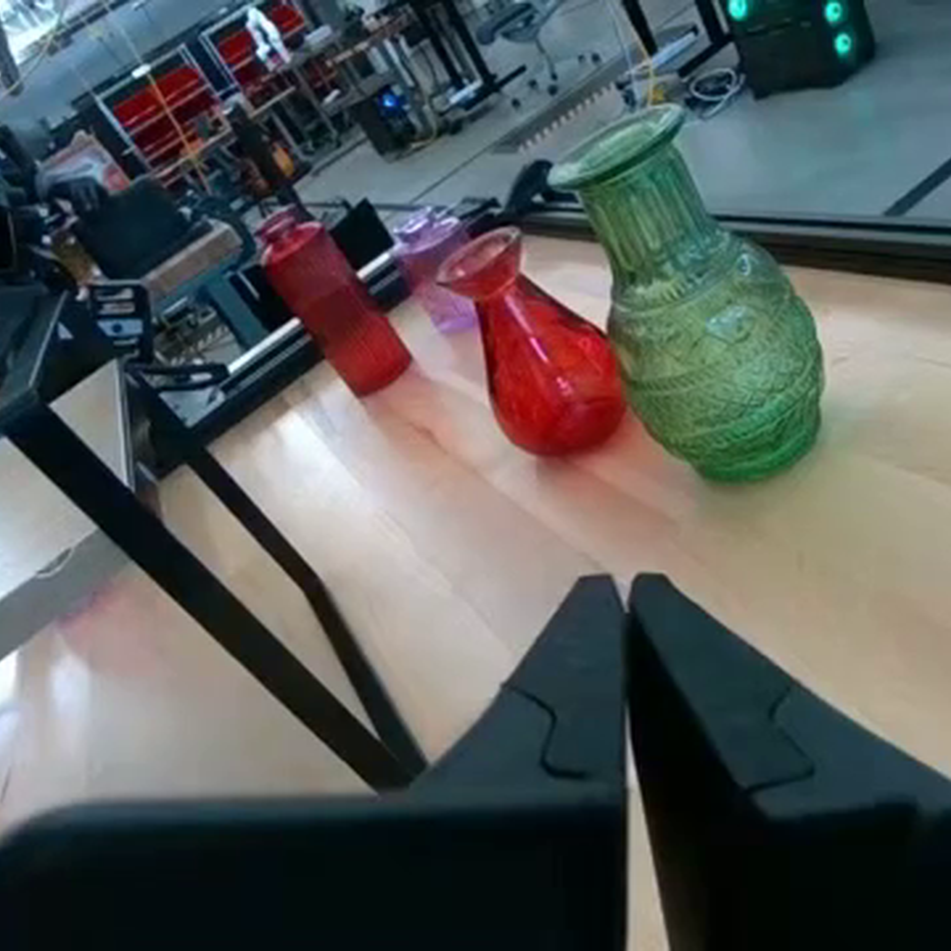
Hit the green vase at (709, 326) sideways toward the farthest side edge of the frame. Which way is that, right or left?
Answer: left
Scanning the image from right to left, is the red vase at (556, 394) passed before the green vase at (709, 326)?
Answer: no
